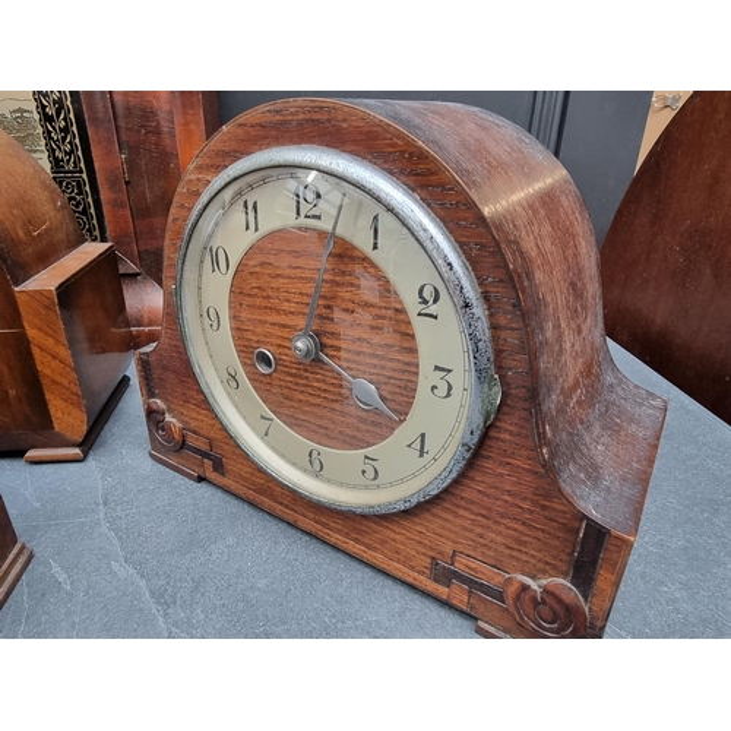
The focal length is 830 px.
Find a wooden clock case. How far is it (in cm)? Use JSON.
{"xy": [544, 363], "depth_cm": 33.1}
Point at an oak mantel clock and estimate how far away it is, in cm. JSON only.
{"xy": [405, 354], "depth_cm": 34.7}
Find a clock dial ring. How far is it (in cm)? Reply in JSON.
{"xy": [453, 298], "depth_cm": 31.7}
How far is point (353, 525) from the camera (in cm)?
40.1
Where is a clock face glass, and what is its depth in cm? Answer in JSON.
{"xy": [334, 329], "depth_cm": 36.3}
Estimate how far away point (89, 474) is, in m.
0.465
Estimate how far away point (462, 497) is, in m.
0.357
